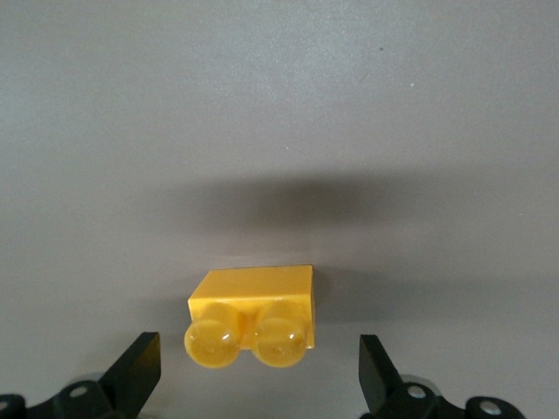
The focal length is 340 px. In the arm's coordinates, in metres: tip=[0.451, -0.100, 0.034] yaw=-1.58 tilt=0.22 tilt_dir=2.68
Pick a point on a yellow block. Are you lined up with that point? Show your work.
Yellow block: at (257, 309)
Where the gripper would land: (260, 341)
Gap right in the picture ≈ -0.003 m
Gap up in the picture ≈ 0.011 m
Picture right, in the arm's axes = (cos(yaw), sin(yaw)) = (cos(-1.58), sin(-1.58)) = (-0.009, -1.000)
Picture up, in the arm's axes = (-sin(yaw), cos(yaw)) = (1.000, -0.009)
Move = gap right * picture right + gap up * picture up = -0.003 * (-0.009, -1.000) + 0.011 * (1.000, -0.009) = (0.011, 0.003) m
New position = tip + move = (0.451, -0.100) + (0.011, 0.003) = (0.462, -0.097) m
Length of the move = sqrt(0.011^2 + 0.003^2) = 0.011 m
Lined up (within 0.02 m)? 0.011 < 0.02, so yes
